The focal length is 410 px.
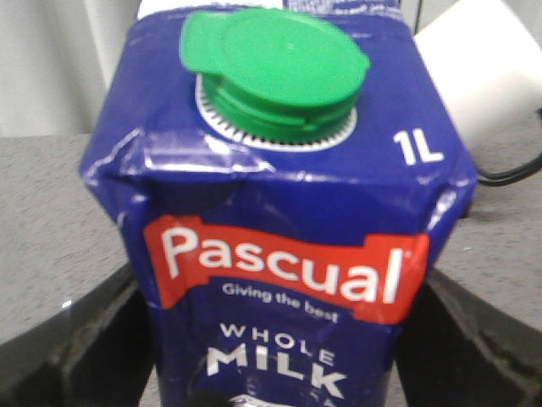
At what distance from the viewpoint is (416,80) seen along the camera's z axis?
74 mm

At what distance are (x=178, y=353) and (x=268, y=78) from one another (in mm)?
62

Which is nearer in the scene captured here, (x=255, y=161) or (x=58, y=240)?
(x=255, y=161)

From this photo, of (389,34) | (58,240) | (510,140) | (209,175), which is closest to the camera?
(209,175)

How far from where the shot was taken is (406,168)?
62 mm

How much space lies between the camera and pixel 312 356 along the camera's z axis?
0.09 meters

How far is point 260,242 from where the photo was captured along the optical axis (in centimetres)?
6.8

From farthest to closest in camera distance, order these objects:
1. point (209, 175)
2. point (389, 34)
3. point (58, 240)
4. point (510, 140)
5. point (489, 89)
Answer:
point (510, 140) > point (58, 240) > point (489, 89) > point (389, 34) > point (209, 175)

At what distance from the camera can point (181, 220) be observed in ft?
0.22

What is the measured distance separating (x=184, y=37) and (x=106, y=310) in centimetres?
5.4

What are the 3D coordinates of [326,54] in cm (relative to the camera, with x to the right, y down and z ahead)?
(0.9, -2.0, 6.5)

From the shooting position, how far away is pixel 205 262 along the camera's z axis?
7.3cm

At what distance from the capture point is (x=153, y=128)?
6.6 cm

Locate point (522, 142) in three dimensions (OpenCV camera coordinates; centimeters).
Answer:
(26.0, -4.4, 43.5)

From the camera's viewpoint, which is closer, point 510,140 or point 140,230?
point 140,230

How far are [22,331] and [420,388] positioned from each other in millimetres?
259

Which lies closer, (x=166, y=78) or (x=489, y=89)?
(x=166, y=78)

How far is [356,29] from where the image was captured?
3.33 inches

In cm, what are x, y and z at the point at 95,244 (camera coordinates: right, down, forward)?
(-13.7, 4.6, 32.4)

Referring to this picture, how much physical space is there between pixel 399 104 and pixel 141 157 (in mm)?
43

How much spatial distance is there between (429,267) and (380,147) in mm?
23

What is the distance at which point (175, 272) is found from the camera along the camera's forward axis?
0.245 feet
